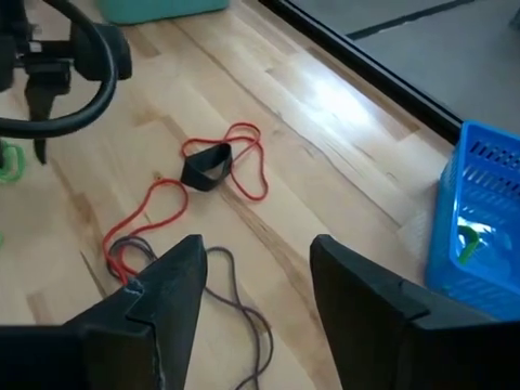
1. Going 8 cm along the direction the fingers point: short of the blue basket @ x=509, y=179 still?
Yes
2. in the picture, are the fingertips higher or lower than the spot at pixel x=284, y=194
In the picture, the fingertips appear lower than the spot at pixel x=284, y=194.
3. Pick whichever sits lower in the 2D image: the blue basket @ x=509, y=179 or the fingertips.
In the 2D image, the fingertips appear lower than the blue basket @ x=509, y=179.
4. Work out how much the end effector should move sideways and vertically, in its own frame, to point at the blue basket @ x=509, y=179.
Go 24 cm right and 4 cm down.
